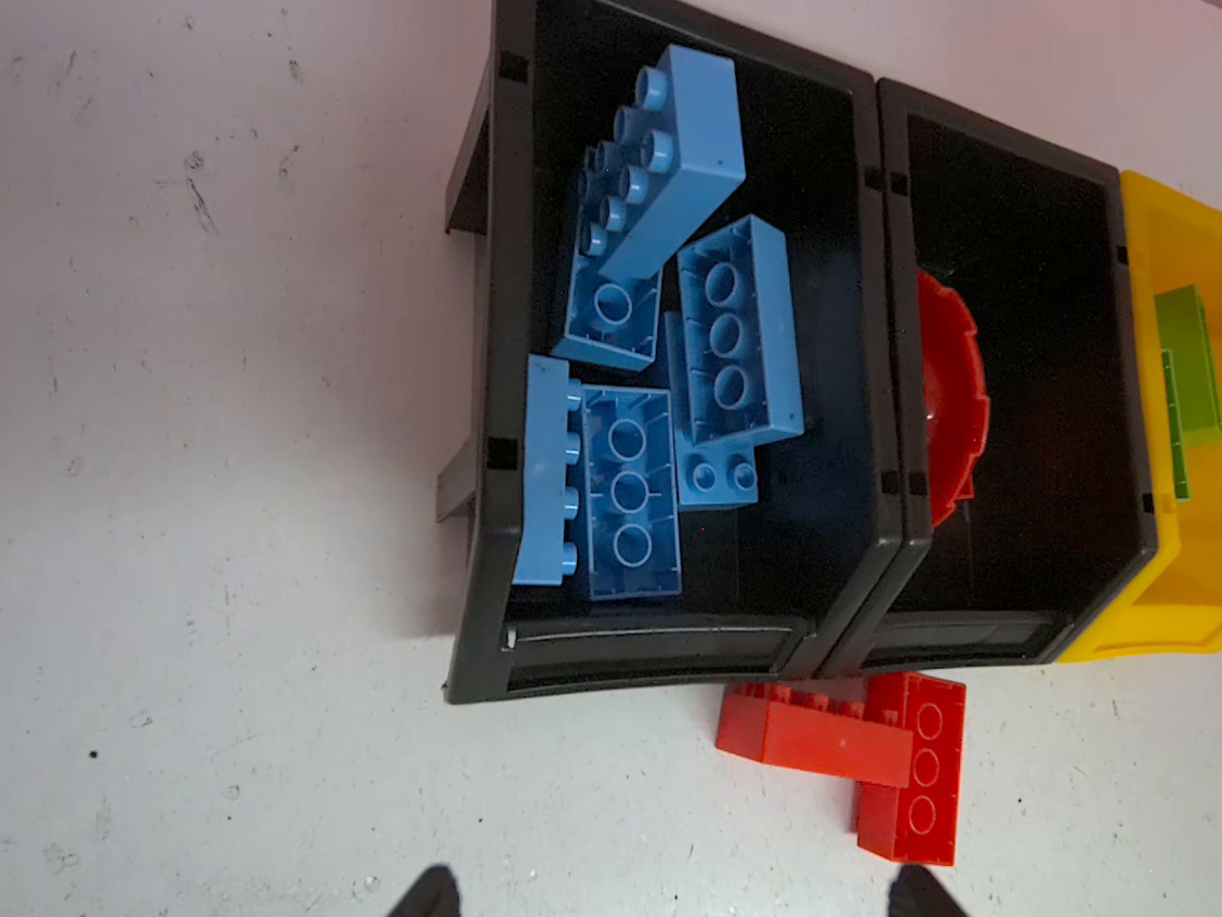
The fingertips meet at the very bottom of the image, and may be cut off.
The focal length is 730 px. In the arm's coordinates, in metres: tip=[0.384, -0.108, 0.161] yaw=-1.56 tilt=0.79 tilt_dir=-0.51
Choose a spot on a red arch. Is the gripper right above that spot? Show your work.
Red arch: pixel (951, 402)
Going straight down, the gripper lands at: (457, 764)
Offset right in the image: about 0.152 m
Offset up in the image: about 0.112 m
Image right, in the arm's axes = (cos(yaw), sin(yaw)) = (cos(-1.56), sin(-1.56)) = (0.011, -1.000)
Image up, in the arm's axes = (-sin(yaw), cos(yaw)) = (1.000, 0.011)
Move = offset right * image right + offset up * image up = 0.152 * (0.011, -1.000) + 0.112 * (1.000, 0.011) = (0.114, -0.151) m
Goal = tip + move = (0.384, -0.108) + (0.114, -0.151) = (0.498, -0.259) m
Distance to move = sqrt(0.114^2 + (-0.151)^2) = 0.189 m
Lined up (within 0.02 m)? 0.189 >= 0.02, so no
